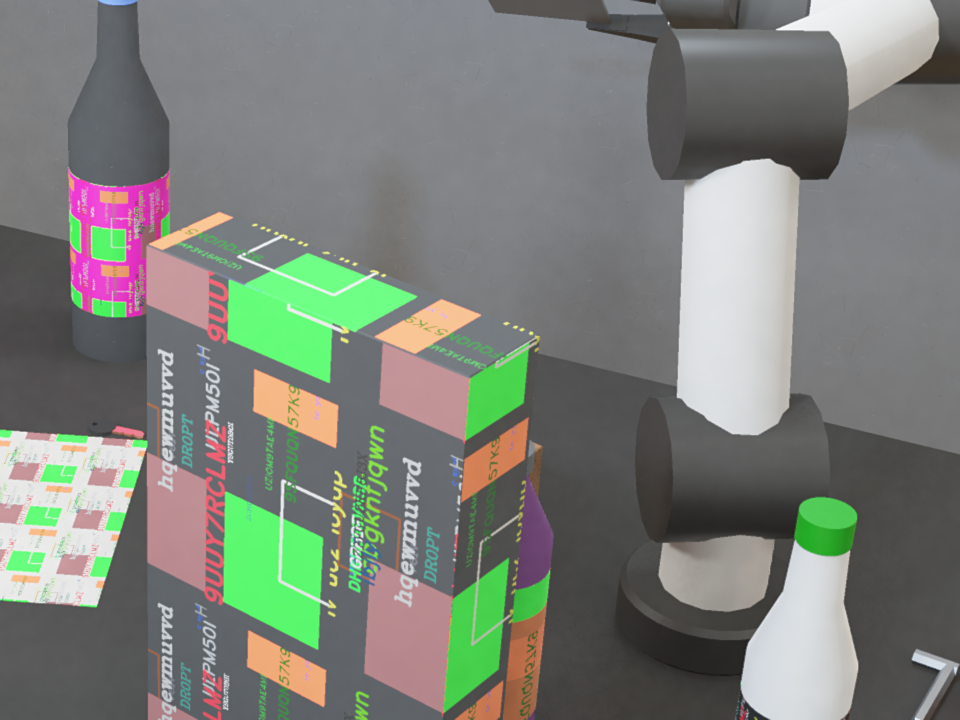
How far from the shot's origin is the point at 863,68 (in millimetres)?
1425

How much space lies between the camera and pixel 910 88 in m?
1.872

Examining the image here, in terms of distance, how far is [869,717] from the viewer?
132.3cm

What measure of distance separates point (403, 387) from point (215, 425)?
0.139 metres

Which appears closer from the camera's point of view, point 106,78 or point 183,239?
point 183,239

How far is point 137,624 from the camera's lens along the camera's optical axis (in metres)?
1.353

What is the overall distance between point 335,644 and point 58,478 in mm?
444

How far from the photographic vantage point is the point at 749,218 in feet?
4.187

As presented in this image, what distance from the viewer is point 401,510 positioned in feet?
3.458

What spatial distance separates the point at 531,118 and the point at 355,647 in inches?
38.90

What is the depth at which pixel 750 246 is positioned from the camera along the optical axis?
1.280 metres

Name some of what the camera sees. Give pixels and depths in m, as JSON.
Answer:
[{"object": "bottle", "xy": [806, 627], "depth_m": 1.107}]

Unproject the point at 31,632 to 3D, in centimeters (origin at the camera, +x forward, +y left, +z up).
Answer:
(133.8, 28.4, -17.2)

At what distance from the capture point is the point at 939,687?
1342mm

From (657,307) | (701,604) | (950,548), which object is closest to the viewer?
(701,604)

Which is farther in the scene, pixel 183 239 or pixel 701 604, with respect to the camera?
pixel 701 604

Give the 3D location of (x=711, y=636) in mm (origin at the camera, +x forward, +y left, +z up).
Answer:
(1332, -146, -174)

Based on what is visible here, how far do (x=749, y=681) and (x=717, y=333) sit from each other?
0.247 meters
